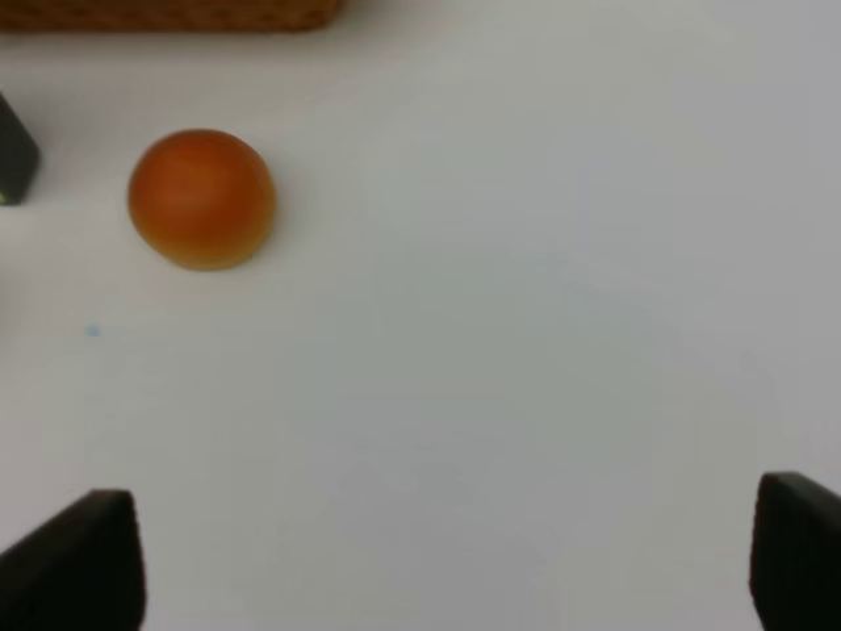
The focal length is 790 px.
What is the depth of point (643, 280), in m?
0.391
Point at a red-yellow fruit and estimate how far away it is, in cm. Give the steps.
Position in the image: (201, 196)
Edges: (150, 146), (255, 251)
Apparent span = √((255 - 150)² + (251 - 146)²) = 148 px
Physical span ≈ 6.4 cm
Depth = focal length · physical span / apparent span = 790 · 6.4 / 148 = 34.2 cm
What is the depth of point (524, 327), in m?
0.378
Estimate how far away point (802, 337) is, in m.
0.383
